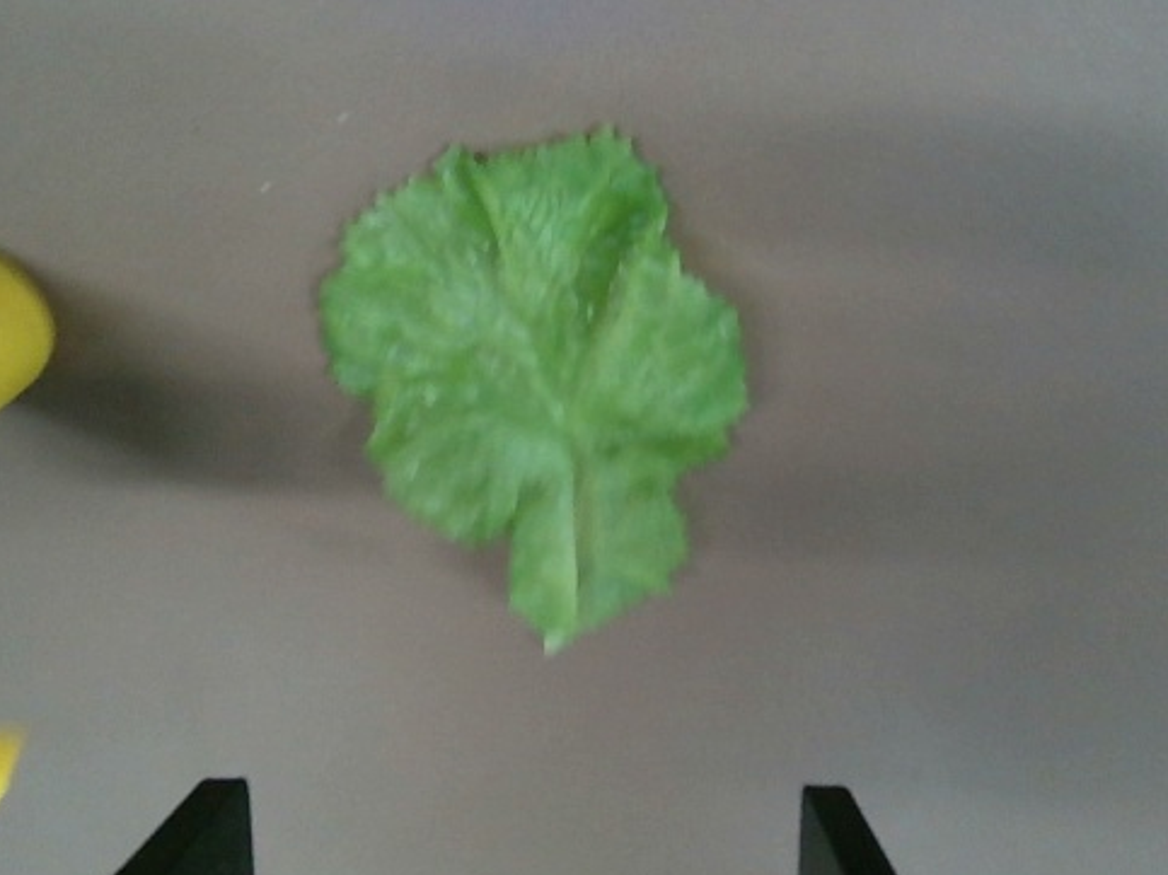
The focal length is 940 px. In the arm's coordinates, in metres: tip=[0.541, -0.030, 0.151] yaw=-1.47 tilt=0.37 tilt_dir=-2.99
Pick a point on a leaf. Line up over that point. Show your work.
Leaf: at (530, 402)
Where the gripper would land: (545, 468)
Error right in the image ≈ -0.004 m
Error up in the image ≈ 0.020 m
Image right, in the arm's axes = (cos(yaw), sin(yaw)) = (cos(-1.47), sin(-1.47)) = (0.101, -0.995)
Image up, in the arm's axes = (-sin(yaw), cos(yaw)) = (0.995, 0.101)
Move = error right × image right + error up × image up = -0.004 × (0.101, -0.995) + 0.020 × (0.995, 0.101) = (0.019, 0.006) m
Goal = tip + move = (0.541, -0.030) + (0.019, 0.006) = (0.560, -0.024) m
Distance to move = √(0.019² + 0.006²) = 0.01992 m
Lined up before moving (within 0.02 m)? 0.01992 < 0.02, so yes
